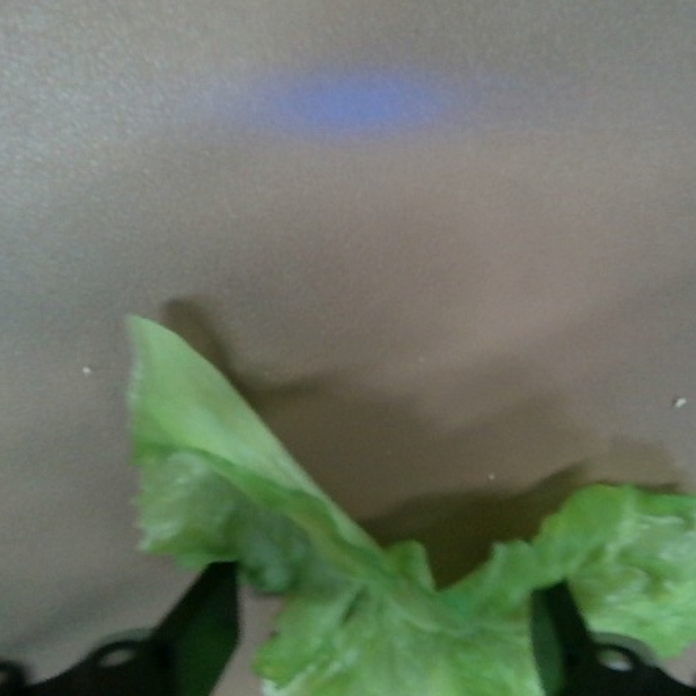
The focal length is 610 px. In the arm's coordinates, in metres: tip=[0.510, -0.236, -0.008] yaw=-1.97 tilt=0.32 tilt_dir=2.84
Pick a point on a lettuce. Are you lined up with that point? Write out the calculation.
Lettuce: pixel (379, 655)
Going straight down, the gripper lands at: (389, 588)
Offset right in the picture ≈ -0.002 m
Offset up in the picture ≈ 0.004 m
Picture right, in the arm's axes = (cos(yaw), sin(yaw)) = (cos(-1.97), sin(-1.97)) = (-0.389, -0.921)
Picture up, in the arm's axes = (-sin(yaw), cos(yaw)) = (0.921, -0.389)
Move = offset right × picture right + offset up × picture up = -0.002 × (-0.389, -0.921) + 0.004 × (0.921, -0.389) = (0.004, 0.000) m
Target = tip + move = (0.510, -0.236) + (0.004, 0.000) = (0.514, -0.236) m
Length of the move = √(0.004² + 0.000²) = 0.004 m
Lined up (within 0.02 m)? 0.004 < 0.02, so yes
